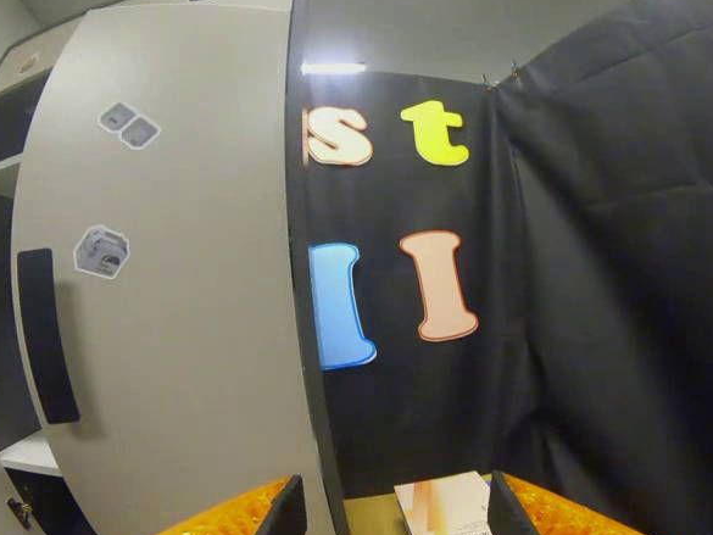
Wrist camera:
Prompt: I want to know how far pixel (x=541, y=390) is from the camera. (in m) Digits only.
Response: 0.894

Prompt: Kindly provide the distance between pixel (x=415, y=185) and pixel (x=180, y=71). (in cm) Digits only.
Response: 75.5

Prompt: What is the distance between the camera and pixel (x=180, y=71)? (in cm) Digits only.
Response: 31.0

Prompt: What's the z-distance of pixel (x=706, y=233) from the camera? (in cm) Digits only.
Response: 49.3

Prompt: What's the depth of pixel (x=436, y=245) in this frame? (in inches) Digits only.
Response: 37.9

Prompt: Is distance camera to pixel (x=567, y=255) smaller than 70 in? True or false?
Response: true

